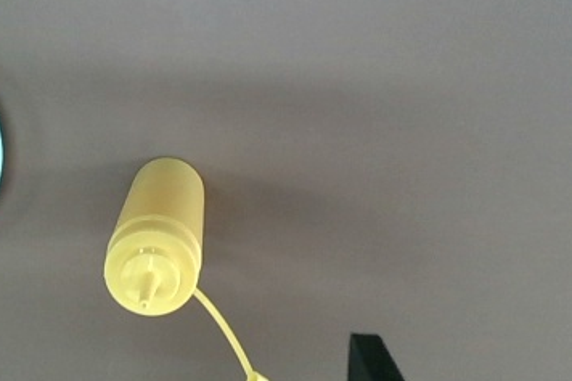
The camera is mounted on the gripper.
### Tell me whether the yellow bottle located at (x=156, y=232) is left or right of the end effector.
left

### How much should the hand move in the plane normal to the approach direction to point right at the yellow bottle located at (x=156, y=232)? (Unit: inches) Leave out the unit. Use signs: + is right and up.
[-0.9, -1.5]

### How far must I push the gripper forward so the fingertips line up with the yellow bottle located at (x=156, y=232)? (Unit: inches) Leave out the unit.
9.2

